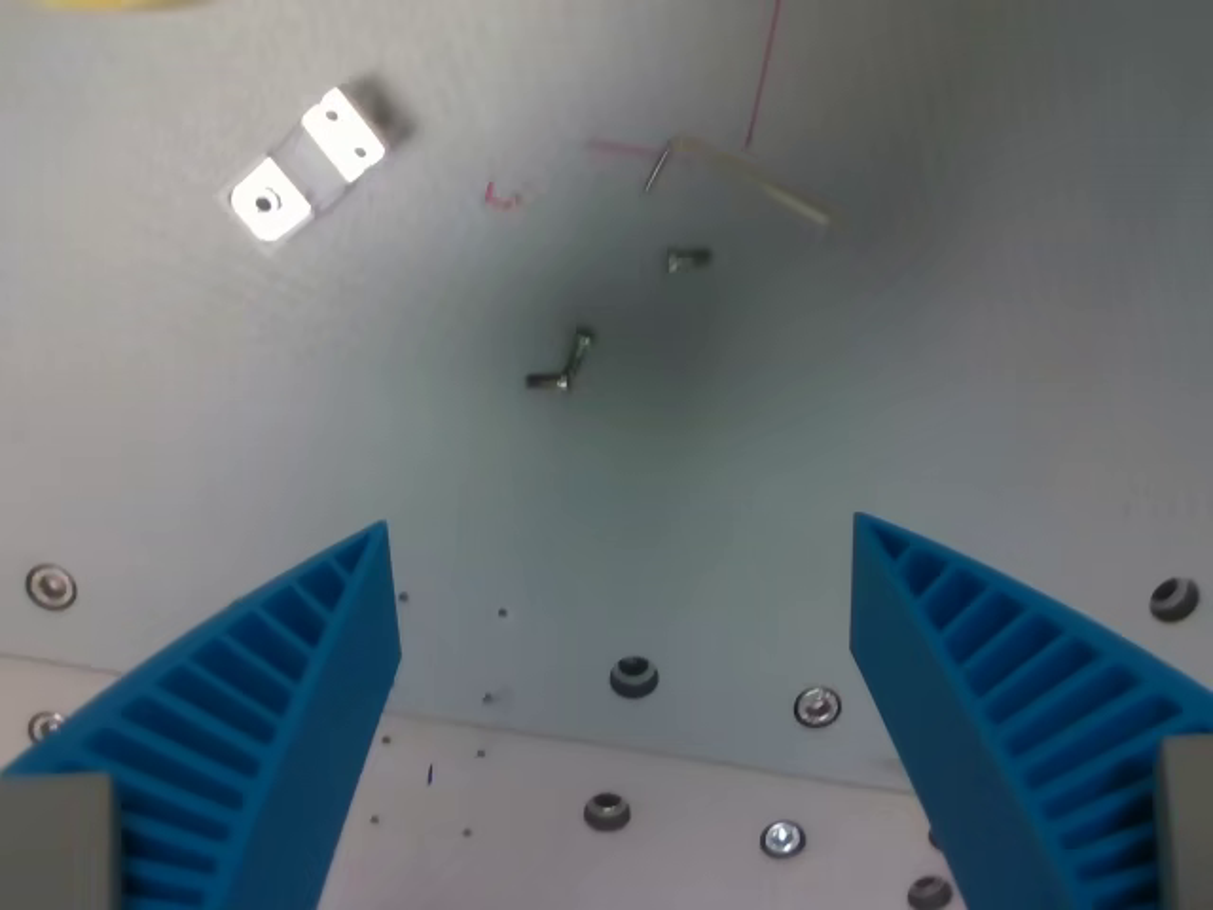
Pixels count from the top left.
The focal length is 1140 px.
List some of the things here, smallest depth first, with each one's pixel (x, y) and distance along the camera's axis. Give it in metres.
yellow object: [796, 203], 0.360 m
small metal screw: [679, 260], 0.367 m
small metal screw: [50, 586], 0.406 m
small metal screw: [815, 706], 0.427 m
small metal screw: [40, 725], 0.428 m
small metal screw: [781, 838], 0.447 m

